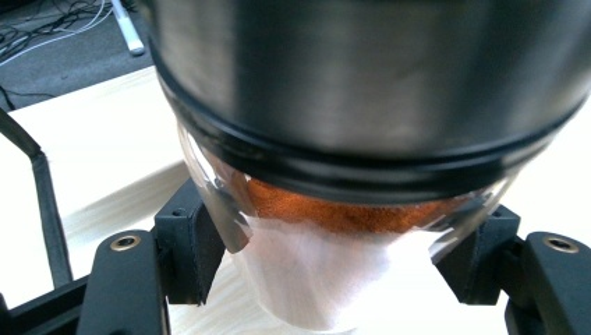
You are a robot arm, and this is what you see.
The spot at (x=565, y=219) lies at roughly 11.2 inches from the camera.
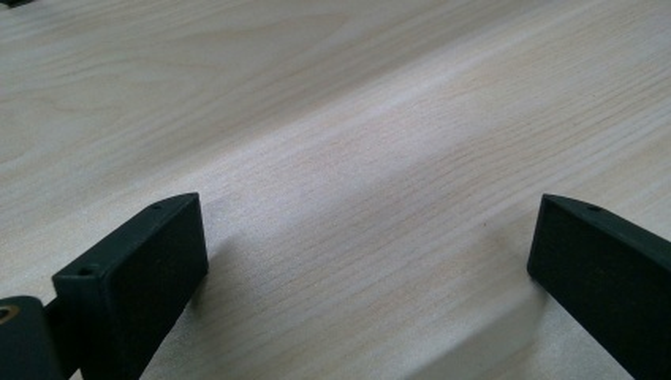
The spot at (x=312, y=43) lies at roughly 7.5 inches from the camera.
